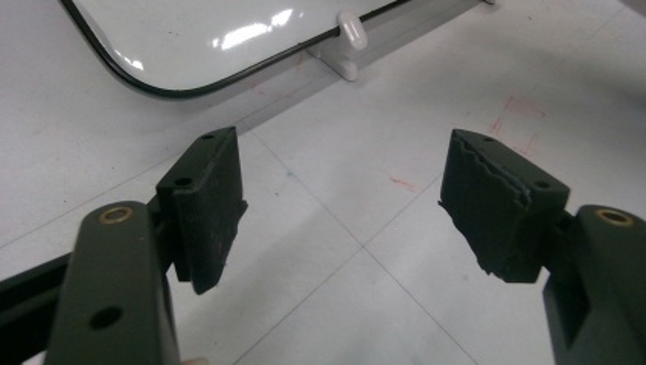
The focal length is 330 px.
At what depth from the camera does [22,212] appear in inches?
5.39

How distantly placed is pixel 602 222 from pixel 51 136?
21.1 cm

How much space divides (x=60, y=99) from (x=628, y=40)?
1.363 feet

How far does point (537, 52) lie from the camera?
0.250 metres

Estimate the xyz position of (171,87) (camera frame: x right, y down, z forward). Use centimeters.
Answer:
(-6.3, -4.0, 13.8)

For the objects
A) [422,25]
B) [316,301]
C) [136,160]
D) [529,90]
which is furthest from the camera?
[422,25]

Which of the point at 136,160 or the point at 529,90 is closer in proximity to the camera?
the point at 136,160

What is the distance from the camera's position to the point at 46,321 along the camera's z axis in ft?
0.202

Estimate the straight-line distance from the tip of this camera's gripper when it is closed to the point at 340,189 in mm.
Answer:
56

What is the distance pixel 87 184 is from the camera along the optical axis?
0.147m

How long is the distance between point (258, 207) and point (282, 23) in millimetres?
91

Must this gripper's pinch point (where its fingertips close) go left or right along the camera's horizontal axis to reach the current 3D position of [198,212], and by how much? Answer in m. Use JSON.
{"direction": "left", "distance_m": 0.034}

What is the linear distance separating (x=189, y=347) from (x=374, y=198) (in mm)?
100

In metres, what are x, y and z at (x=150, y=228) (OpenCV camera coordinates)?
(-0.037, 0.010, 0.071)

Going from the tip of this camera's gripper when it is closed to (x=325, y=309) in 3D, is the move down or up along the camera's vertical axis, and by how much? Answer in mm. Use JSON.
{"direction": "down", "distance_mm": 56}

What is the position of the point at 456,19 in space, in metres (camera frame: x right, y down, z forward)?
(0.105, -0.129, 0.258)

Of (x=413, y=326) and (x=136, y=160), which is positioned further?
(x=136, y=160)

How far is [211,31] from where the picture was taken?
0.144 metres

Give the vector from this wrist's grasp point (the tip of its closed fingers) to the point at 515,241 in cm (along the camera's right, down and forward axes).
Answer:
(4.1, 1.9, -2.9)

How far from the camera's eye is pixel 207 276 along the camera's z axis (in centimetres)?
8.4

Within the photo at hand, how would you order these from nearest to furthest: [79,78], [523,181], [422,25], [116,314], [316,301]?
[116,314], [523,181], [316,301], [79,78], [422,25]

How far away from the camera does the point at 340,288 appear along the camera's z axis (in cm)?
13.8

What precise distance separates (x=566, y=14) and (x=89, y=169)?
375 mm

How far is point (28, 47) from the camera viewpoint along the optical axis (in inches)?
7.25

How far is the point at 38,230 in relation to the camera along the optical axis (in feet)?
0.439

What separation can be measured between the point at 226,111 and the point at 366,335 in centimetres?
13.1

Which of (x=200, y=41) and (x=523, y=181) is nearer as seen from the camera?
(x=523, y=181)
